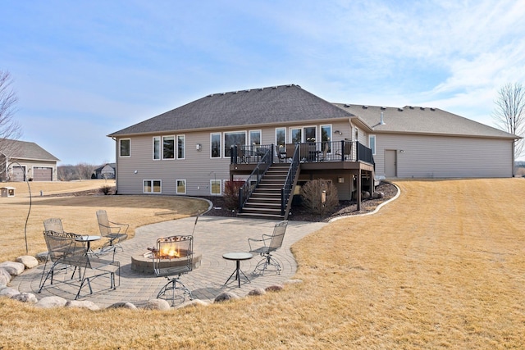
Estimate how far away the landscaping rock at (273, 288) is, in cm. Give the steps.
Edge pixels: (264, 289), (282, 288)
Physical span ≈ 27.6 cm
Span in the image = √((282 − 264)² + (289 − 288)²) = 18 px
Focal length ≈ 320 px
Distance = focal length × physical span / span in the image = 320 × 27.6 / 18 = 490.7 cm
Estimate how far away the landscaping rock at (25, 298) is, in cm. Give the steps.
Edge pixels: (11, 296), (37, 301)
Physical span ≈ 36.9 cm
Span in the image = √((37 − 11)² + (301 − 296)²) = 26 px
Distance = focal length × physical span / span in the image = 320 × 36.9 / 26 = 454.2 cm
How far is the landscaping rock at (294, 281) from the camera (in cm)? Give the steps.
Edge pixels: (284, 282), (302, 281)
Physical span ≈ 29.0 cm
Span in the image = √((302 − 284)² + (282 − 281)²) = 18 px
Distance = focal length × physical span / span in the image = 320 × 29.0 / 18 = 515.6 cm
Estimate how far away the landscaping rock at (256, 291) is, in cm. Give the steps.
Edge pixels: (248, 293), (265, 292)
Physical span ≈ 25.2 cm
Span in the image = √((265 − 248)² + (293 − 292)²) = 17 px
Distance = focal length × physical span / span in the image = 320 × 25.2 / 17 = 474.4 cm
